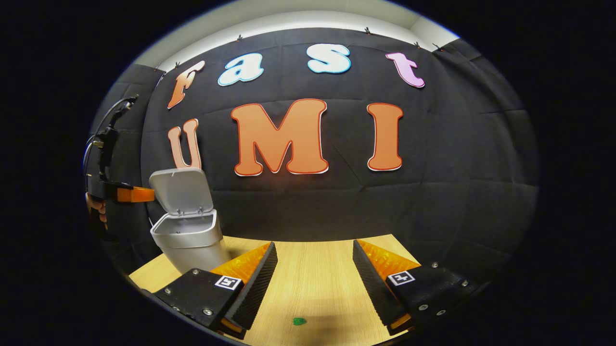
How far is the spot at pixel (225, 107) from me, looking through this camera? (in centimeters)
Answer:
52.7
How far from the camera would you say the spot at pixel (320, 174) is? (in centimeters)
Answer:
61.0
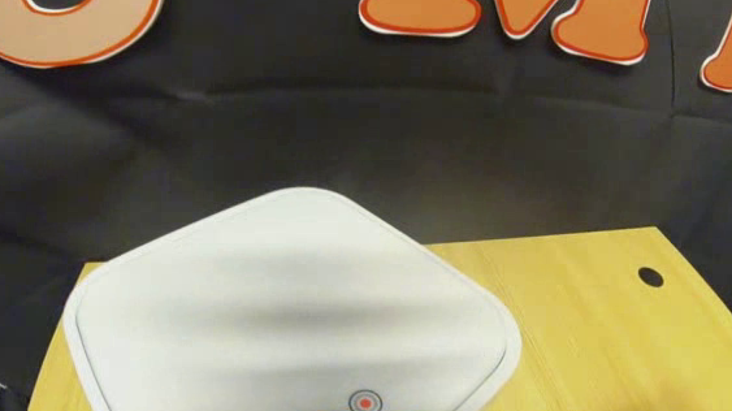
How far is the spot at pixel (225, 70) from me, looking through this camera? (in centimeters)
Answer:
39.9
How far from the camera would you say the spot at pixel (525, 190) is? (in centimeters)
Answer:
62.0
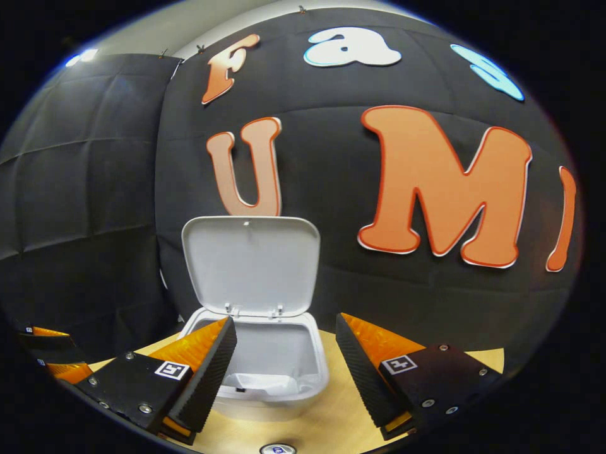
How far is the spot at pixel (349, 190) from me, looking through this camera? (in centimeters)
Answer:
41.4
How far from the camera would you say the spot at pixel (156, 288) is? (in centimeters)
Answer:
75.5
